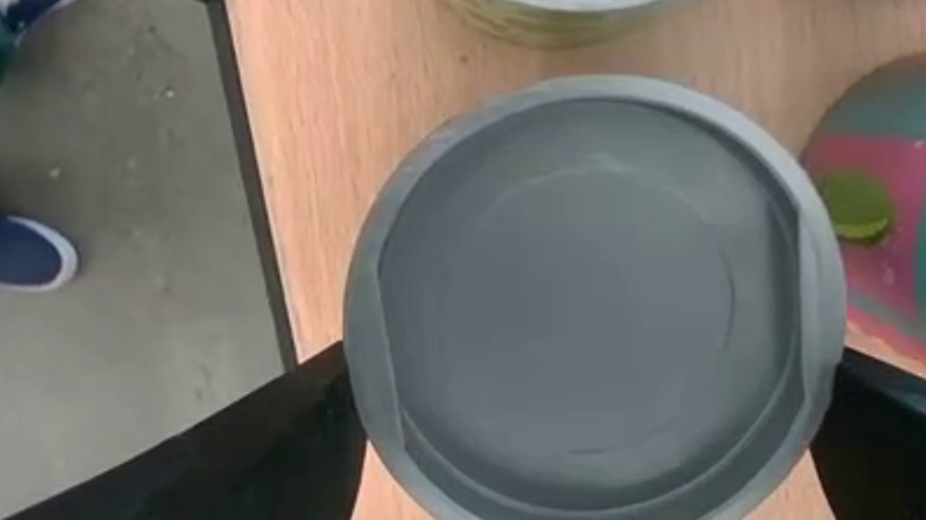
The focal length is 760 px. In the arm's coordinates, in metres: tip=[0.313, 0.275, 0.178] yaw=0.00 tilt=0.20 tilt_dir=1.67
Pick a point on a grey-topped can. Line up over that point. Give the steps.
Grey-topped can: pixel (588, 313)
Spot straight below the gripper: (599, 365)
Gap right in the picture: about -0.002 m
Gap up in the picture: about 0.009 m
Picture right, in the arm's axes = (cos(yaw), sin(yaw)) = (cos(0.00), sin(0.00)) = (1.000, 0.000)
Picture up, in the arm's axes = (-sin(yaw), cos(yaw)) = (0.000, 1.000)
Move = gap right * picture right + gap up * picture up = -0.002 * (1.000, 0.000) + 0.009 * (0.000, 1.000) = (-0.002, 0.009) m
Target = tip + move = (0.313, 0.275) + (-0.002, 0.009) = (0.311, 0.284) m
Distance to move = sqrt((-0.002)^2 + 0.009^2) = 0.009 m
Lined up already (within 0.02 m)? 0.009 < 0.02, so yes
